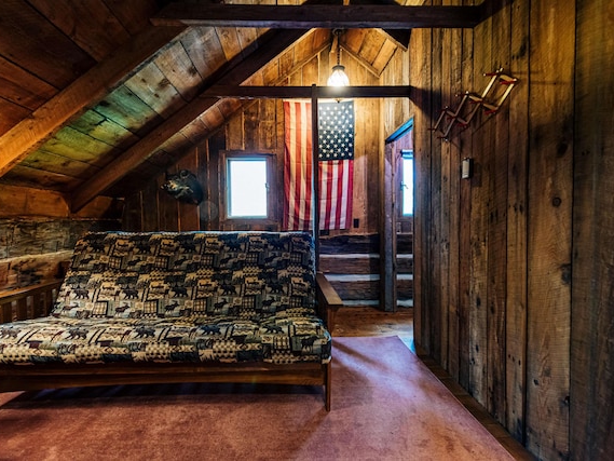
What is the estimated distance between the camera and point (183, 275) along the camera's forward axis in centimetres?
211

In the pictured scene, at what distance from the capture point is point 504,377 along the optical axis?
1.51m

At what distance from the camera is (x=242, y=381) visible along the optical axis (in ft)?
5.14

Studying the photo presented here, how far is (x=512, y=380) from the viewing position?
4.78 feet

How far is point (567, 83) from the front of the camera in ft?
3.83

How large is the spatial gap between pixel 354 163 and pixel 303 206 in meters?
0.86

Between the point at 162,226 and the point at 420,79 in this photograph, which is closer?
the point at 420,79

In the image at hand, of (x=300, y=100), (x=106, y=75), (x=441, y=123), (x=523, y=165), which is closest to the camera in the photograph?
(x=523, y=165)

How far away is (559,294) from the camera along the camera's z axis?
121 centimetres

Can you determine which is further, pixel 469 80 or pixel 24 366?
pixel 469 80

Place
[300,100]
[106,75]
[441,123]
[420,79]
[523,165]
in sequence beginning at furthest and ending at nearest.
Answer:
[300,100] → [420,79] → [441,123] → [106,75] → [523,165]

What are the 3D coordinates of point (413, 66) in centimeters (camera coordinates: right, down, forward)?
(94, -145, 261)

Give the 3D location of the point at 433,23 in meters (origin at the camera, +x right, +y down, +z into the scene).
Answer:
(0.73, -1.21, 1.73)

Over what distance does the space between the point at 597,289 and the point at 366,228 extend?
286cm

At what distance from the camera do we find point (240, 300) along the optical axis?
2.04 meters

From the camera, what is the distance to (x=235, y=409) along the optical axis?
1.63 meters

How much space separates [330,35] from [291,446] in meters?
3.97

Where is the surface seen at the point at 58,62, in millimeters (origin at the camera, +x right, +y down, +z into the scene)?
(-1371, -927, 1554)

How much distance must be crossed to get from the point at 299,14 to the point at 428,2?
1.25 m

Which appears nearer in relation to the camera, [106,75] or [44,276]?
[106,75]

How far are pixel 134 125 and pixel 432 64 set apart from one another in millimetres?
2506

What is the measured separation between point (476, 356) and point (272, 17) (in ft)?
7.52

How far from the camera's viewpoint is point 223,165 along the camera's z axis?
3.79 m
